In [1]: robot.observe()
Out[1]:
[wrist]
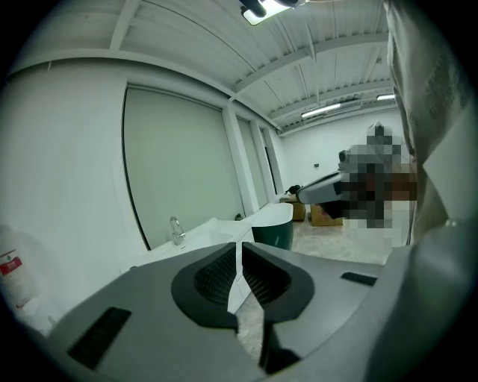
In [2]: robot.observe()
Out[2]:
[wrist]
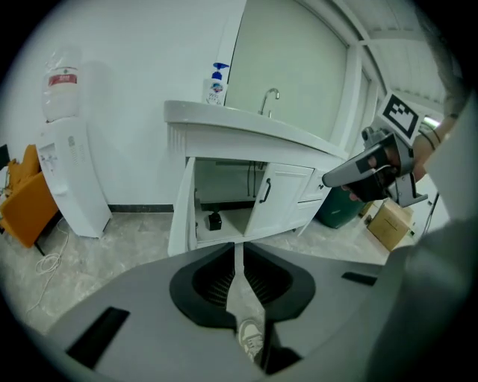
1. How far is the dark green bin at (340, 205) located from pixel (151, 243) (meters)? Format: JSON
{"value_m": 1.60}
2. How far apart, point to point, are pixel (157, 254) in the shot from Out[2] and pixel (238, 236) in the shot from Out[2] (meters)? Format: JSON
{"value_m": 0.56}
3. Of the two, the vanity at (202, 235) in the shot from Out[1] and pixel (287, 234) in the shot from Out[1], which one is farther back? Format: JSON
{"value": "pixel (287, 234) in the shot from Out[1]"}
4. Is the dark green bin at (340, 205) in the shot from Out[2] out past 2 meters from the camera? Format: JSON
{"value": false}
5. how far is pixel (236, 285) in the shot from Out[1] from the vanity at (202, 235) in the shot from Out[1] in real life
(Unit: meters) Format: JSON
{"value_m": 0.53}
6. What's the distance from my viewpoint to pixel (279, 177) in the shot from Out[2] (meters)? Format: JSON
{"value_m": 0.47}
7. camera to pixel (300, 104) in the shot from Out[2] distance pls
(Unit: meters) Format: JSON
{"value_m": 0.89}
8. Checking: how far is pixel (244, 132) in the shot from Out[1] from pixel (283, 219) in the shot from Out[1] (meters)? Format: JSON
{"value_m": 2.04}
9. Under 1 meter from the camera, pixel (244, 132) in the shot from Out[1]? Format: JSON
{"value": false}
